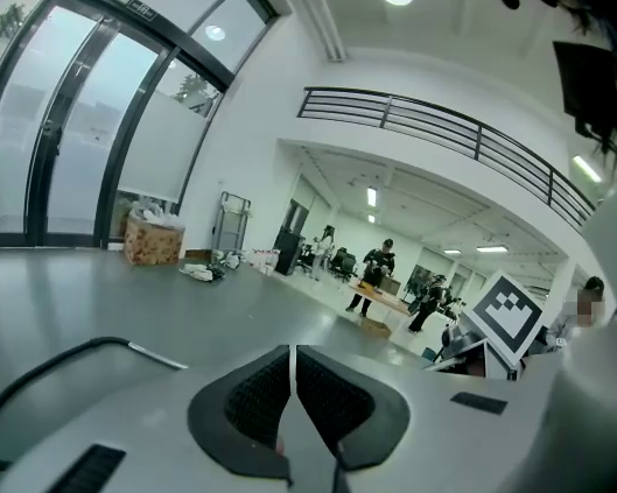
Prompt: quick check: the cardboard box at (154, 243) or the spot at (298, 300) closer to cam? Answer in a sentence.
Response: In the comparison between the cardboard box at (154, 243) and the spot at (298, 300), the closer to the camera is the cardboard box at (154, 243).

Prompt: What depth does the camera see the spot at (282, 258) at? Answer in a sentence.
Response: From the lens, the spot at (282, 258) is about 14 feet away.

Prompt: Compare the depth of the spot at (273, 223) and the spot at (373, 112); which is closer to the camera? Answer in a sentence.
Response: The nearer to the camera, of the spot at (273, 223) and the spot at (373, 112), is the spot at (373, 112).

